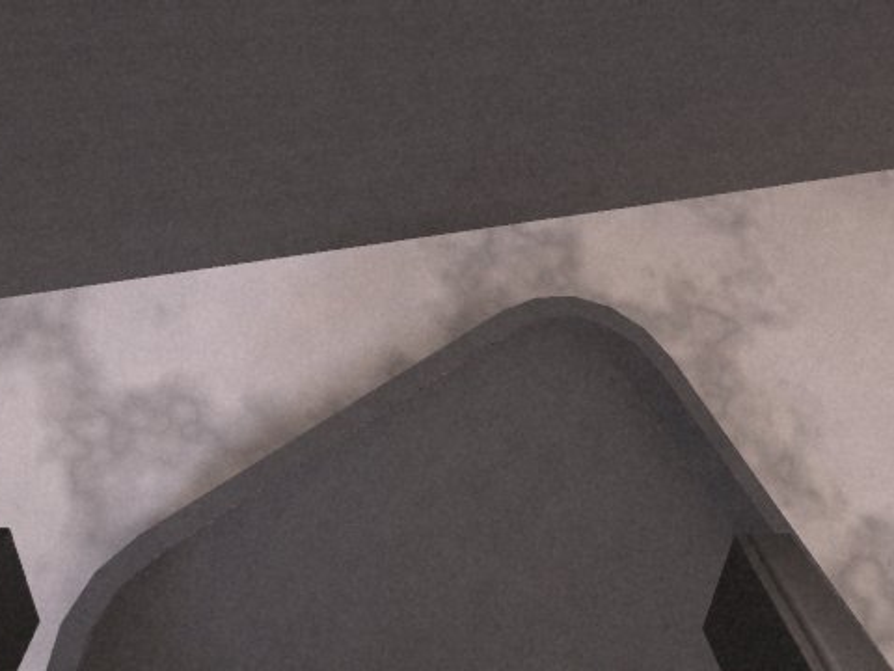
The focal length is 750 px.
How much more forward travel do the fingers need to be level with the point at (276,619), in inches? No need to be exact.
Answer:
1 inch.
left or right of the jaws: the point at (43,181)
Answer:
Left.
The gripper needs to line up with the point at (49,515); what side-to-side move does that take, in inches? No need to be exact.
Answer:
Left: 3 inches.
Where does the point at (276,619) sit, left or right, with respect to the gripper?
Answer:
Left.
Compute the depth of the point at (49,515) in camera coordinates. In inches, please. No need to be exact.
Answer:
6 inches.
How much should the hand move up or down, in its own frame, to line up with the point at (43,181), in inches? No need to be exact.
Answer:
Up: 2 inches.
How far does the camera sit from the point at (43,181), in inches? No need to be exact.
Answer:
5 inches.
